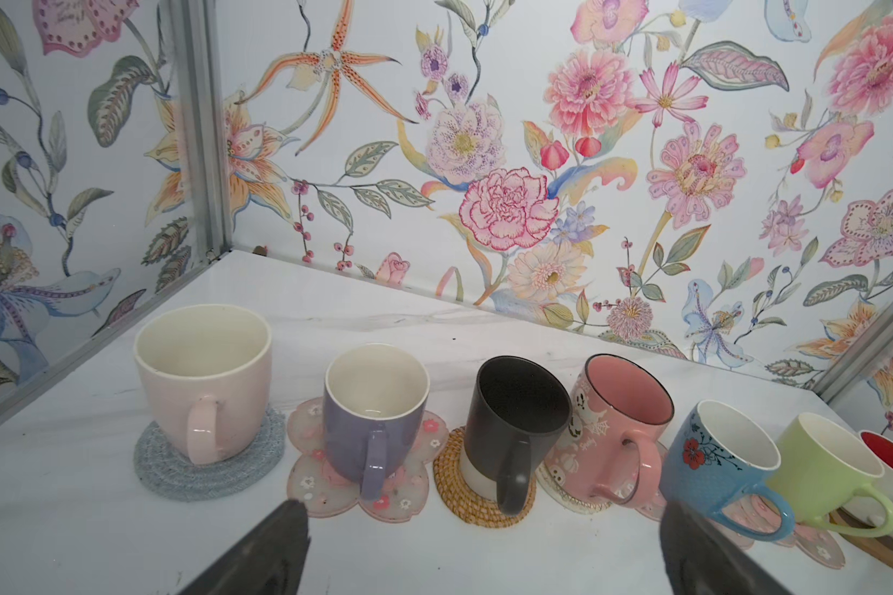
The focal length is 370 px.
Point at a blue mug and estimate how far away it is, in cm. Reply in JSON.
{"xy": [722, 460], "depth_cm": 34.4}
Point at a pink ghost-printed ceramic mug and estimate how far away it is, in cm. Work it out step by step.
Pixel: (606, 451)
Edge pixels: (571, 417), (659, 452)
Apparent span = sqrt((659 - 571)^2 + (452 - 417)^2) = 95 px
Actual span ≈ 7.9 cm
Depth = focal length * actual span / apparent span = 370 * 7.9 / 95 = 30.8 cm
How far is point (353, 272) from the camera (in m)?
0.637
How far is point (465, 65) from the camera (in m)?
0.501
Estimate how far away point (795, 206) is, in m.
0.607
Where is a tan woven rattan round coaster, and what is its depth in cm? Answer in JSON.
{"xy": [480, 511], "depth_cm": 33.4}
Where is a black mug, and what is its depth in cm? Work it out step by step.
Pixel: (498, 448)
Edge pixels: (469, 411), (546, 453)
Apparent span = sqrt((546 - 469)^2 + (453 - 411)^2) = 88 px
Actual span ≈ 7.1 cm
Depth = focal length * actual span / apparent span = 370 * 7.1 / 88 = 29.9 cm
